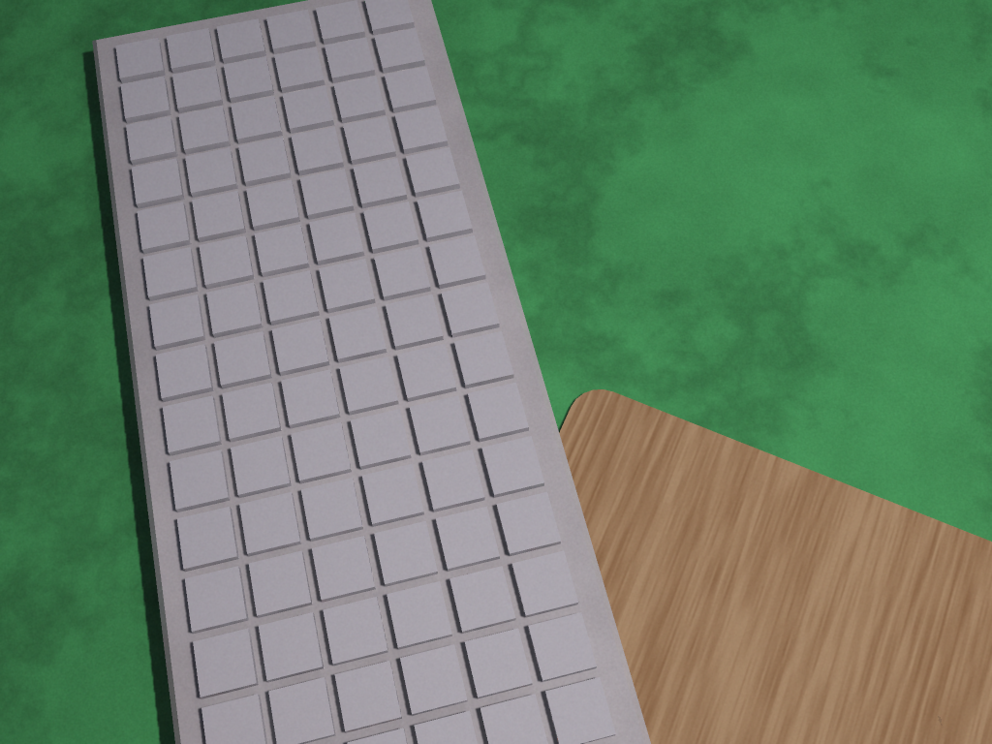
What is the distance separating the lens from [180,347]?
1.168ft

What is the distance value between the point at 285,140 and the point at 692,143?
152mm

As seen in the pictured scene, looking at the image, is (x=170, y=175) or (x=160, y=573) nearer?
(x=160, y=573)

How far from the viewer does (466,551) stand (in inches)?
12.74

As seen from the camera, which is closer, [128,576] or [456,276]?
[128,576]

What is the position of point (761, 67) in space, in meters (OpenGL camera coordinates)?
(0.104, 0.120, -0.425)

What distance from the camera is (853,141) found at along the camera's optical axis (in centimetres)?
41.0

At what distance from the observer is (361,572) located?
0.321 metres

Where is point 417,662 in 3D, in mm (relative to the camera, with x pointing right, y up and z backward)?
(-23, -83, -310)

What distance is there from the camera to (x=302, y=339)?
354 millimetres

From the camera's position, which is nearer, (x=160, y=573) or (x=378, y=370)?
(x=160, y=573)

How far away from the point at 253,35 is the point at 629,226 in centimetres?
15.9

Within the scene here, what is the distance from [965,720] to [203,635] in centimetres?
22.5

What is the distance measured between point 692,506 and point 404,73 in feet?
0.621

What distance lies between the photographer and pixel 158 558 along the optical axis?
12.83 inches

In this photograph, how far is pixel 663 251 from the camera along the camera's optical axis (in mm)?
390

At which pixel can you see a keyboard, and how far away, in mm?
(343, 397), 348 mm

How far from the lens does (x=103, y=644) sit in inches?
13.02
